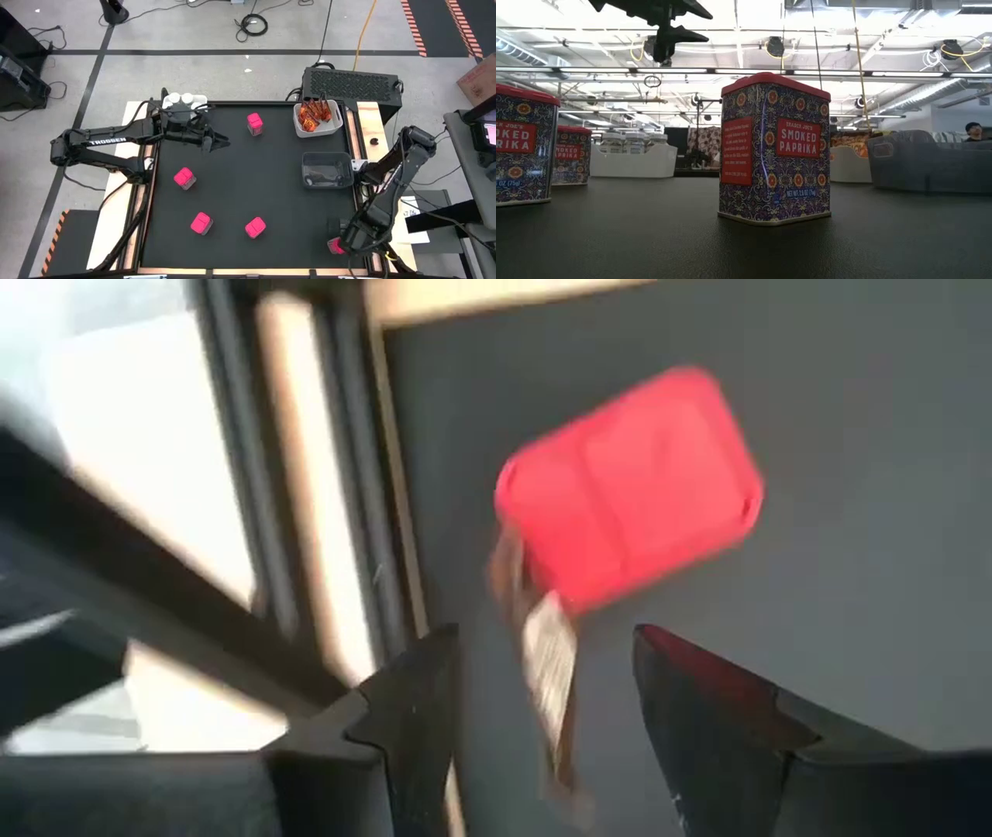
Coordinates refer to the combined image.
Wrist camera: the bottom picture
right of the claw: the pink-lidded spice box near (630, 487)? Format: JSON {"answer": true}
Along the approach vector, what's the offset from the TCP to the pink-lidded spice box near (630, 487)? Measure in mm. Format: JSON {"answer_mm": 41}
